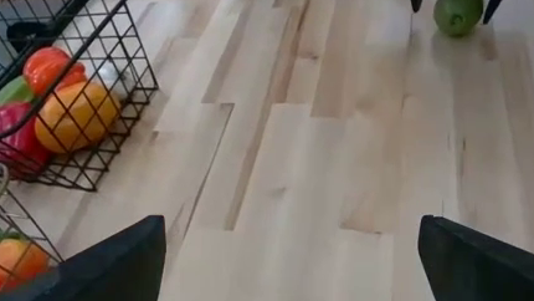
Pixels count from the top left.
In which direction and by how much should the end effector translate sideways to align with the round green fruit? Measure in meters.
Probably 0.194 meters to the right.

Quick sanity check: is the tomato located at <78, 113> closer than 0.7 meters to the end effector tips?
yes

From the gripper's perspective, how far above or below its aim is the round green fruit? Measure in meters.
That's 0.068 meters up, gripper frame.

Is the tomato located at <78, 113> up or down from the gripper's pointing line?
Shift down.

